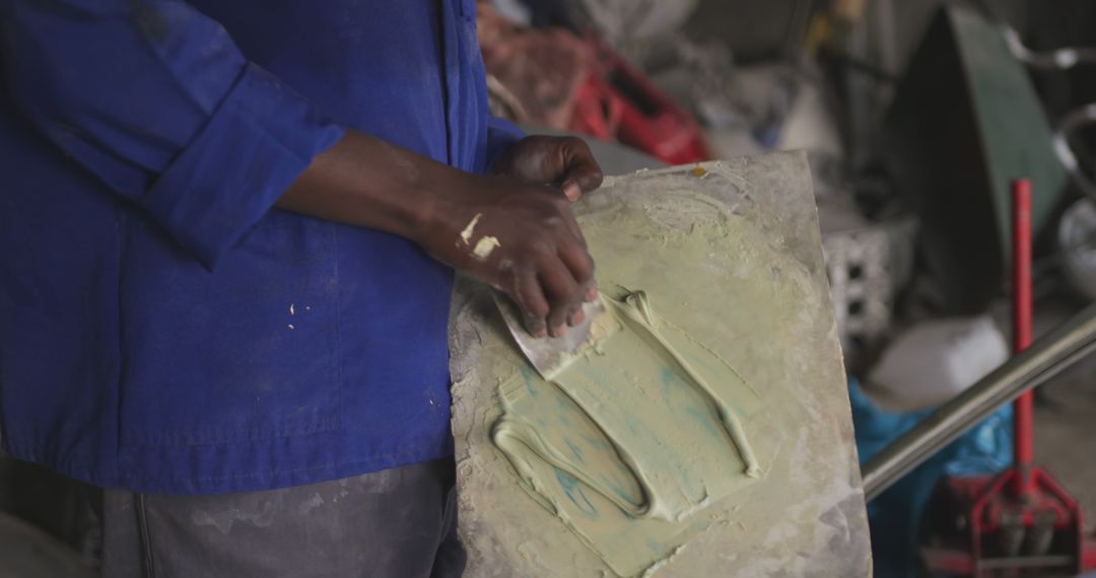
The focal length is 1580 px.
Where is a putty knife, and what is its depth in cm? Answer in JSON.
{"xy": [548, 346], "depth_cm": 145.5}
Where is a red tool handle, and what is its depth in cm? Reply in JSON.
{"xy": [1022, 328], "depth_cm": 244.7}
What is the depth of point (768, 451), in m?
1.484
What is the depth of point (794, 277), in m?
1.510
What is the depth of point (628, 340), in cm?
148.0
